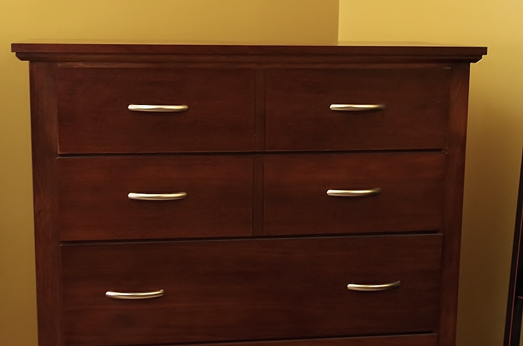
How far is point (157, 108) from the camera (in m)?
1.77
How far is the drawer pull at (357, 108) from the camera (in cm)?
184.2
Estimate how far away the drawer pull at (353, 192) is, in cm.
187.3
